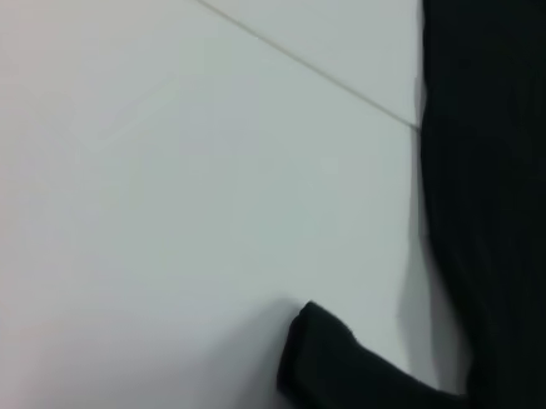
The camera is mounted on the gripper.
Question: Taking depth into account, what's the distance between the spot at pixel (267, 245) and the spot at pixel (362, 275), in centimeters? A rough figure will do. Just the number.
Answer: 5

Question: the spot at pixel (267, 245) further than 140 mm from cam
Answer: yes

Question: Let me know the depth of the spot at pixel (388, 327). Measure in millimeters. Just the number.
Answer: 313

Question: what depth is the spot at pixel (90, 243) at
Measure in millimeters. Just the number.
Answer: 255

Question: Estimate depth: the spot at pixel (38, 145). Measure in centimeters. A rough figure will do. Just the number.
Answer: 27

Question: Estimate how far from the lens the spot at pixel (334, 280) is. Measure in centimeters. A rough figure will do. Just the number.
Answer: 31

